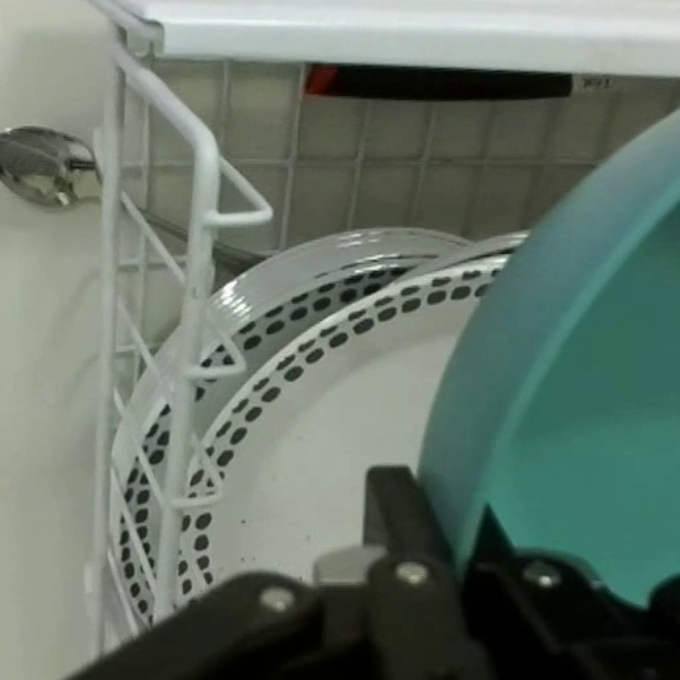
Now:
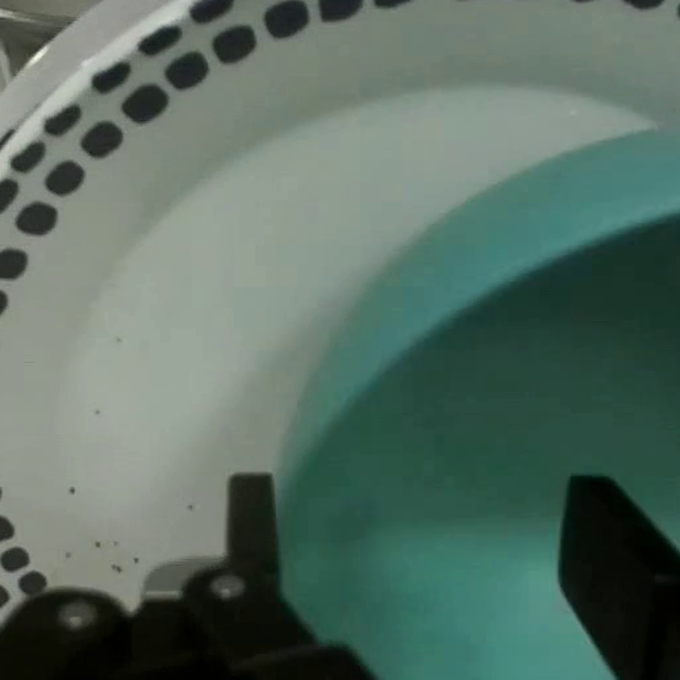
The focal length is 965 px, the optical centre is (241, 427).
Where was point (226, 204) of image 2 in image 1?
[374, 374]
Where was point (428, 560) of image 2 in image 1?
hidden
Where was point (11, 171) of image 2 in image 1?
[291, 352]
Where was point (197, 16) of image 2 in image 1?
[396, 294]
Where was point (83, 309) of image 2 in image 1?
[289, 421]
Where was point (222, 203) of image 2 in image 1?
[372, 374]
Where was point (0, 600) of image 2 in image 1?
[185, 588]
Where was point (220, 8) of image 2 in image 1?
[406, 292]
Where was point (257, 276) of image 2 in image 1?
[377, 411]
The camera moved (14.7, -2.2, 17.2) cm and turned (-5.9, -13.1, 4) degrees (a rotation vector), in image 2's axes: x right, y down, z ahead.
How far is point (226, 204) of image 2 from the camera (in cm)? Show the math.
Same point in image 1: (374, 374)
Lens distortion: small
With the camera's turn undone = (374, 374) rotated by (5.9, 13.1, -4) degrees = (605, 249)
Shift in x = 605 - 226 = 379 px
Pixels from centre = 605 - 241 = 364 px
Depth = (focal length * move right - pixels from centre * move ahead) / shift = (965 * 14.7 - 364 * 17.2) / 379 = (14185.5 - 6260.8) / 379 = 7924.7 / 379 = 20.9 cm
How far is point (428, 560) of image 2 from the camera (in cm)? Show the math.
Same point in image 1: hidden, so can't triangulate
Depth by eye ≈ 23.2 cm
